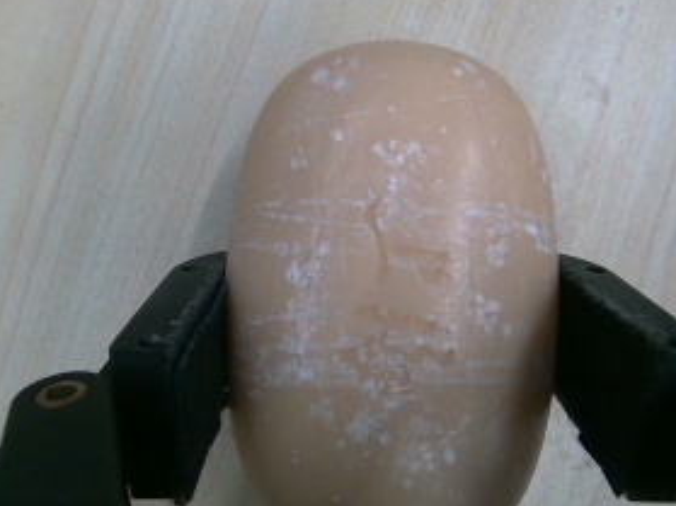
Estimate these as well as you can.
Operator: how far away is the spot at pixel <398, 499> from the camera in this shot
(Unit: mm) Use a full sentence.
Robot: The spot at pixel <398, 499> is at a depth of 72 mm.
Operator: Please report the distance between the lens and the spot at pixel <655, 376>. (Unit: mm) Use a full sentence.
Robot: The spot at pixel <655, 376> is at a depth of 66 mm.
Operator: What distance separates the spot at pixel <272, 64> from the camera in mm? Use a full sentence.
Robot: The spot at pixel <272, 64> sits 123 mm from the camera.
